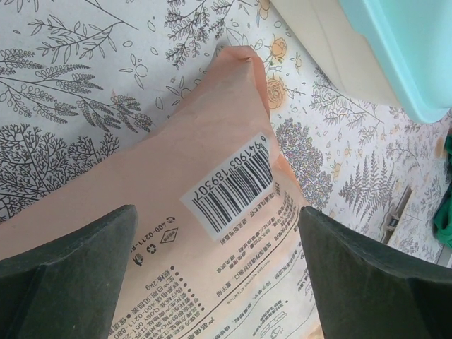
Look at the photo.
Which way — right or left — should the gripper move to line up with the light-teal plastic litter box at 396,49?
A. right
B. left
A

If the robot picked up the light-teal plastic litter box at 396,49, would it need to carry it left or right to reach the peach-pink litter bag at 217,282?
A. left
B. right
A

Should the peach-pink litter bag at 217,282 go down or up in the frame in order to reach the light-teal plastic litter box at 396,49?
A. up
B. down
A

